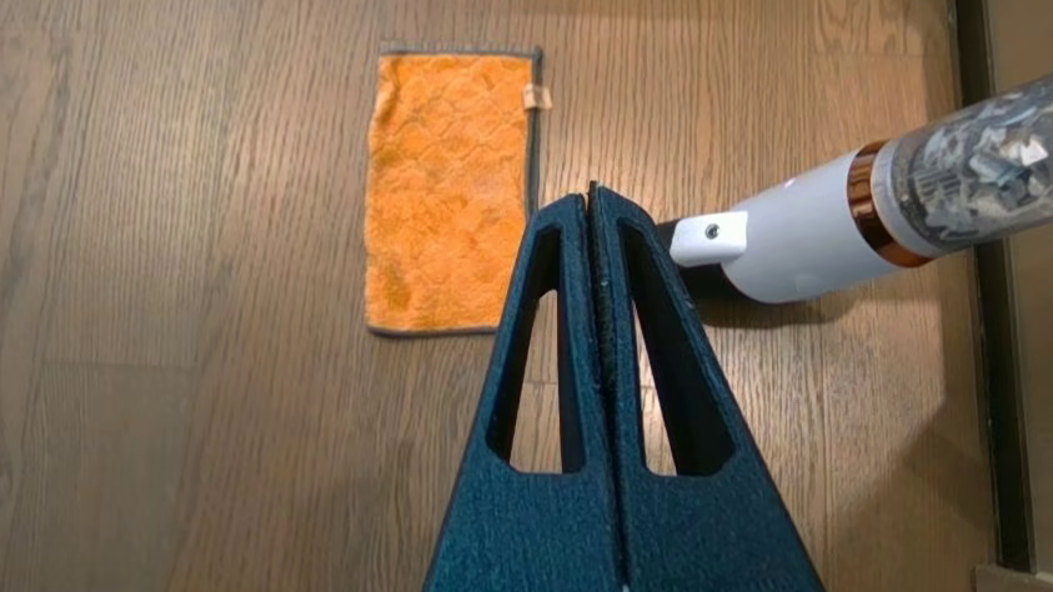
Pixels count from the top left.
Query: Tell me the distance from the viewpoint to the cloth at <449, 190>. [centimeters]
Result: Its depth is about 67.2cm.
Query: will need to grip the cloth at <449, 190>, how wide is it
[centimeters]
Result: I'd say 14.4cm.
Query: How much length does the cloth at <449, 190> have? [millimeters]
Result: 246mm end to end.
